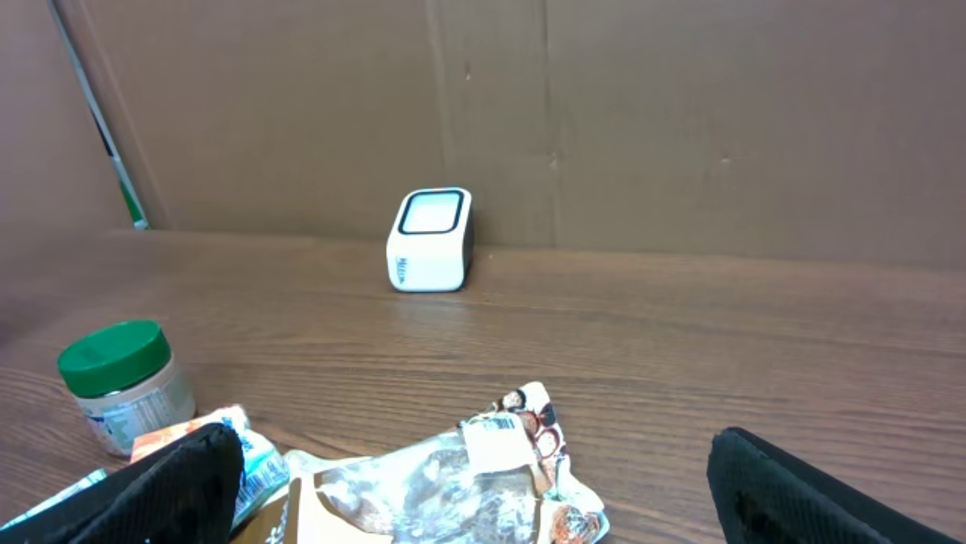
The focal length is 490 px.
Query: What left-right shift would put the TCP in line with the green-lidded jar? (in meters) Positive means right.
Result: -0.251
Query: Work out how far the green-lidded jar is from the camera's viewpoint. (in meters)
Result: 0.344
